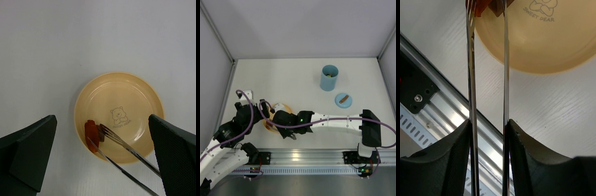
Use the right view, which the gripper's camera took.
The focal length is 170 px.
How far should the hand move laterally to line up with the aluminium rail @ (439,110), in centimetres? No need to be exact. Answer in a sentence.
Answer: The left/right gap between the gripper fingers and the aluminium rail @ (439,110) measures 9 centimetres left.
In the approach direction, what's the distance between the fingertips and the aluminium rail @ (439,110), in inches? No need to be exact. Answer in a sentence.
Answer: In the pointing direction, the distance still to close between the jaws and the aluminium rail @ (439,110) is 4 inches.
